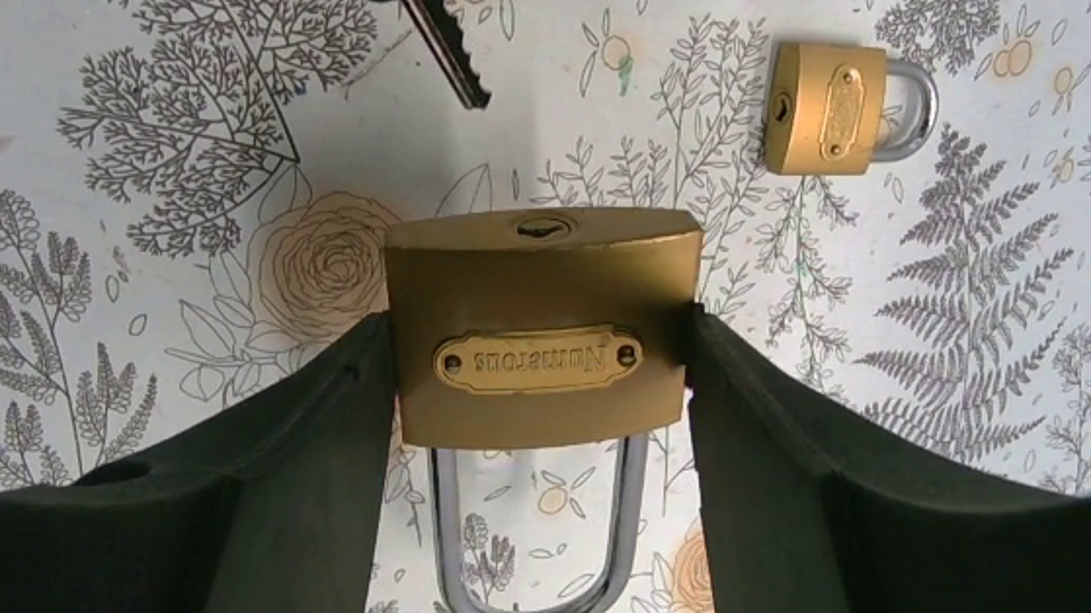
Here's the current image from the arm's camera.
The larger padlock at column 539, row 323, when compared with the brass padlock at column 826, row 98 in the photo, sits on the left.
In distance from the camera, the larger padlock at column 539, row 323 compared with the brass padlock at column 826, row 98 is closer.
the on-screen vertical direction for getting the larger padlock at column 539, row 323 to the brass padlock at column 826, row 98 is up
